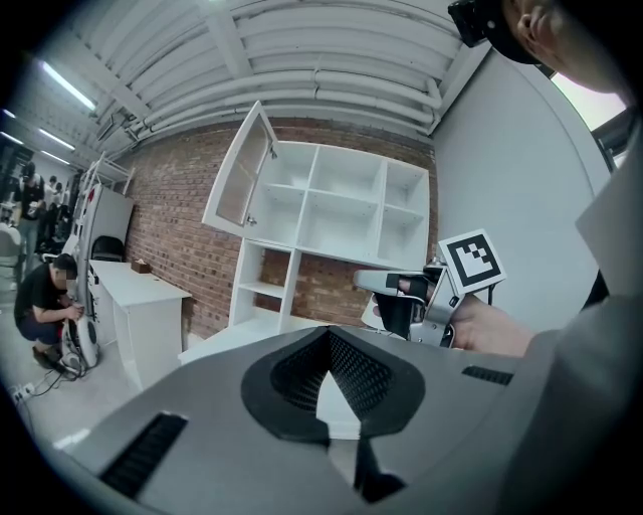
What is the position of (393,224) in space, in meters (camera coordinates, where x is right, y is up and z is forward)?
(0.490, 0.209, 0.996)

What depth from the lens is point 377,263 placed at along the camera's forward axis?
75.5cm

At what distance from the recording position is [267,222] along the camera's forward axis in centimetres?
97.0

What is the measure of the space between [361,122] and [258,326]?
191.5 cm

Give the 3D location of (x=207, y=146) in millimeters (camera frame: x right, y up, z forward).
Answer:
(-1238, 1160, 1177)

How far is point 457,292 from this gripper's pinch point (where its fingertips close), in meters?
0.13

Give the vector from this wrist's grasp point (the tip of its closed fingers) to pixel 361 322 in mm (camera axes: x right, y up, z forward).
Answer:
(263, -432, 905)

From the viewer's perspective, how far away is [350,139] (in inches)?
45.38

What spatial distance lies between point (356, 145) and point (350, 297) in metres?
1.27

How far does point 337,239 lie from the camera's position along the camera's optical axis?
39.25 inches

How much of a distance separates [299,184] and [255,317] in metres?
0.98

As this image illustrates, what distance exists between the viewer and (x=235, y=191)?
60.5 centimetres

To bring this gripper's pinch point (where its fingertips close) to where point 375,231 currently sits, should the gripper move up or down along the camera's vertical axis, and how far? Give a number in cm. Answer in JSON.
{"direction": "up", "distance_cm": 17.5}

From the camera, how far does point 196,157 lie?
1167 mm

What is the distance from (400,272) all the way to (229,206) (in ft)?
2.29

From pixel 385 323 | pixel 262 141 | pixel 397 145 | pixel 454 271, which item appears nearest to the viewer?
pixel 454 271

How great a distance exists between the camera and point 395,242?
0.99m

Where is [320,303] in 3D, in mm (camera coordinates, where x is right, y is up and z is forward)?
(-16, -341, 1033)

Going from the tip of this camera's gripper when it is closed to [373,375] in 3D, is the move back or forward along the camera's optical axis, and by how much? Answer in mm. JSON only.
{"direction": "back", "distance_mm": 45}

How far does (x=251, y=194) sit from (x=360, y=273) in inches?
29.95

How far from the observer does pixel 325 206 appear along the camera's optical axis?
956 millimetres

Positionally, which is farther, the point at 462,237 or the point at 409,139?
the point at 409,139

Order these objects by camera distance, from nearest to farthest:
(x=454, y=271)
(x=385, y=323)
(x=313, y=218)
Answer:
1. (x=454, y=271)
2. (x=385, y=323)
3. (x=313, y=218)

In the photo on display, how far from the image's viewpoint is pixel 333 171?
103.1 centimetres

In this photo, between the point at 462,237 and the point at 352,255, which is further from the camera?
the point at 352,255

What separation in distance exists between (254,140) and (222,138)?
112.1 centimetres

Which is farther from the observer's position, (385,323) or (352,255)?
(352,255)
